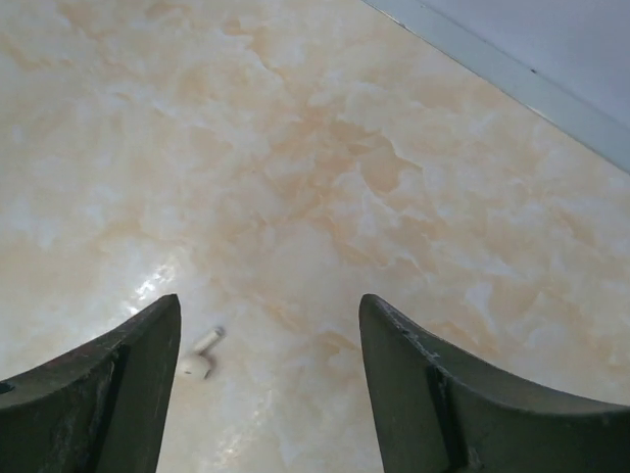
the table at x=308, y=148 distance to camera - 27.1 centimetres.
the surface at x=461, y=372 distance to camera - 8.4 centimetres.
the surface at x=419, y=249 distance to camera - 24.8 centimetres.
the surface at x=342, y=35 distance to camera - 28.8 centimetres.
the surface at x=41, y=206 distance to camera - 28.2 centimetres.
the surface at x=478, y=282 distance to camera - 24.1 centimetres.
